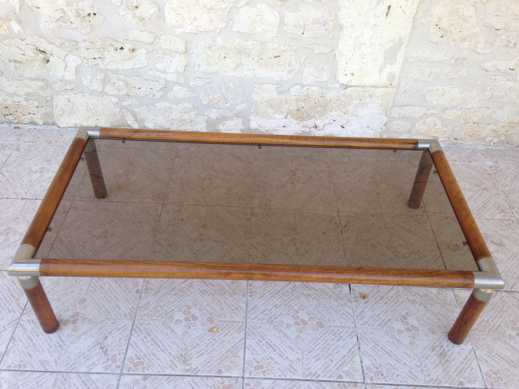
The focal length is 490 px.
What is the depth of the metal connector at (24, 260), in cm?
131.7
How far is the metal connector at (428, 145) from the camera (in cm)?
177.5
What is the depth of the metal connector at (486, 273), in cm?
134.2
